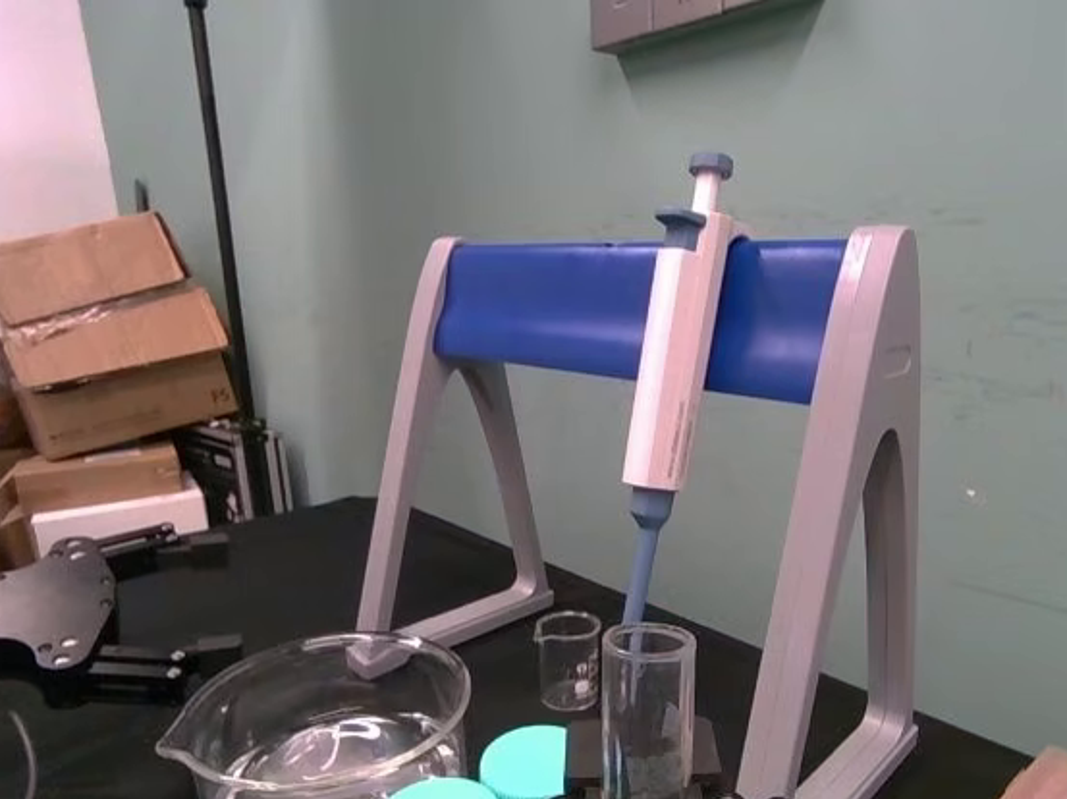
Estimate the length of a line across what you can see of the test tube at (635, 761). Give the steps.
True span ~ 1.7 cm
Opposite edges: (604, 761), (691, 761)
Apparent span = 691 - 604 = 87 px
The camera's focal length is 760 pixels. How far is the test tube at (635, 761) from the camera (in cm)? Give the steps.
Distance = focal length * true span / apparent span = 760 * 1.7 / 87 = 14.9 cm
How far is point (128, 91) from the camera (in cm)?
201.5
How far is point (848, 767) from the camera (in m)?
0.38
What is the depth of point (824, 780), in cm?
37.2
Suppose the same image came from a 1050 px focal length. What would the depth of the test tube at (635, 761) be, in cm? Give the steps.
Distance = focal length * true span / apparent span = 1050 * 1.7 / 87 = 20.5 cm
